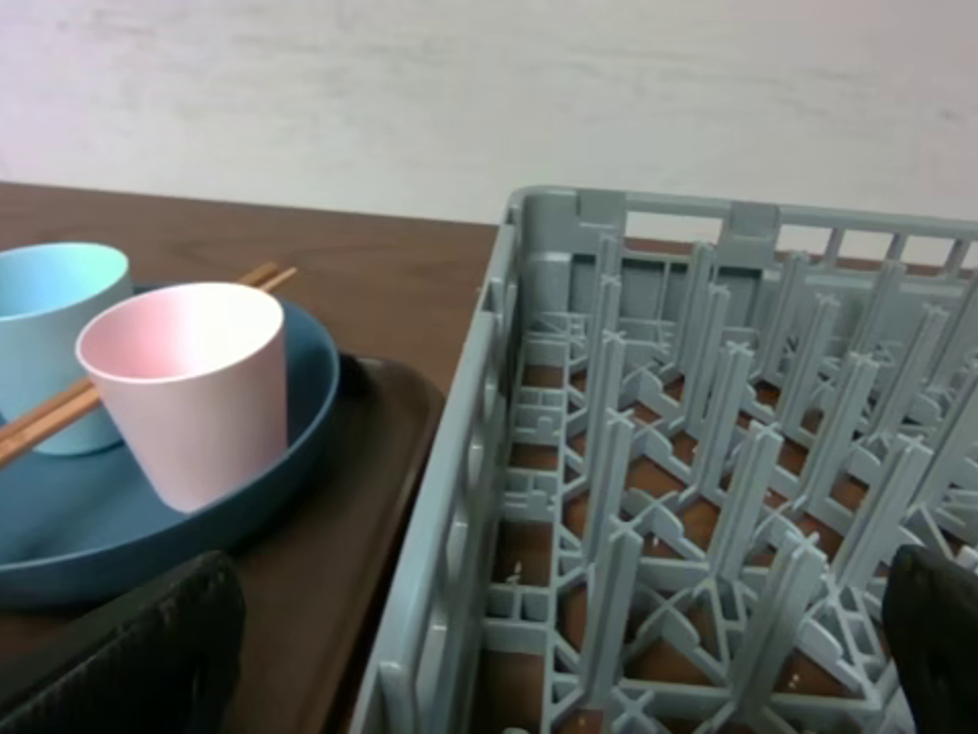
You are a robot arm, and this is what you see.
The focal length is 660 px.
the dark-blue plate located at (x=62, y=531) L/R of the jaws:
Left
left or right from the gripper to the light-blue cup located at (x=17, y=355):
Left
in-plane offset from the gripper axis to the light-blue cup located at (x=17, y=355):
Left by 22.2 cm, down by 3.9 cm
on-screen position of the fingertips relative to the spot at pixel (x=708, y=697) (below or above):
Above
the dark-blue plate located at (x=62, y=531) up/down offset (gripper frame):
Down by 11.1 cm
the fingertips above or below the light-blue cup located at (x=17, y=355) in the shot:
Below
